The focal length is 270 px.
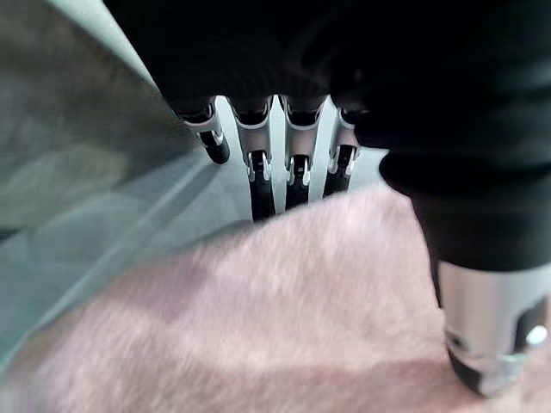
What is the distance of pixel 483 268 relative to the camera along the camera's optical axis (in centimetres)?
5.9

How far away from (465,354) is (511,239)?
0.141 feet

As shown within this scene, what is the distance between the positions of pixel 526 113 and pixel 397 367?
8.7 centimetres

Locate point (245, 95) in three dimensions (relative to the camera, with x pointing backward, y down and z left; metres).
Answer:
(-0.080, -0.038, 0.011)

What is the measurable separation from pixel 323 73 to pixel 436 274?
0.192 ft

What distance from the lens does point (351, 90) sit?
0.191 feet

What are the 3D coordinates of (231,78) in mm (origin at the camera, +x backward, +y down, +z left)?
(-73, -39, 14)

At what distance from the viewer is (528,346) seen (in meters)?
0.069

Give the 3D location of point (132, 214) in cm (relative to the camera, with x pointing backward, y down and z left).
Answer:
(-19.0, -0.5, 10.5)

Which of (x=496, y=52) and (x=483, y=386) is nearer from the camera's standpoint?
(x=496, y=52)

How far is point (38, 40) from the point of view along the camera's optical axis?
0.097 metres

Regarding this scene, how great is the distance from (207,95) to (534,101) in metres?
0.078

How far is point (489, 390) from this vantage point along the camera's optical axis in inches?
3.39

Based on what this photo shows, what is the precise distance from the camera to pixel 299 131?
13.1cm

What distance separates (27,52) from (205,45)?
0.287 feet

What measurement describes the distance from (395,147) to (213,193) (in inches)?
5.67

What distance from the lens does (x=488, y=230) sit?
5.3 cm

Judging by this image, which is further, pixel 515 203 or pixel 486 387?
pixel 486 387

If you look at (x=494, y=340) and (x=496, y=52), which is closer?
(x=496, y=52)

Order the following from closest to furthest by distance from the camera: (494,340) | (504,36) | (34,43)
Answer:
1. (504,36)
2. (494,340)
3. (34,43)

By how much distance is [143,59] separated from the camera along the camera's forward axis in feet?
0.230

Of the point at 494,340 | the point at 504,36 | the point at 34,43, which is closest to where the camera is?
the point at 504,36

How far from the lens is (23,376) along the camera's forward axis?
10.8 cm
